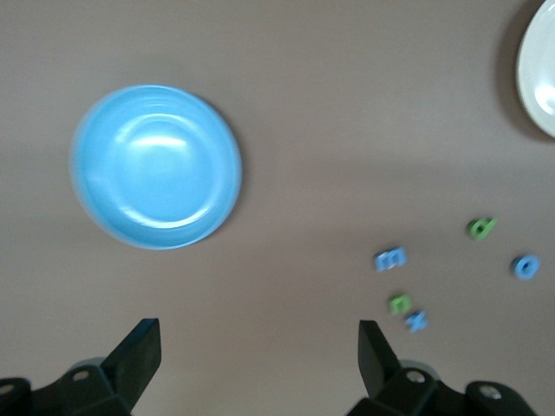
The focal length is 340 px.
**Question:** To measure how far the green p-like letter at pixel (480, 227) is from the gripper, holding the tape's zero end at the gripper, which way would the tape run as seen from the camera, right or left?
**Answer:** Right.

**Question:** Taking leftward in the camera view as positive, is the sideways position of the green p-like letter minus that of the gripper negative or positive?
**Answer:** Negative.

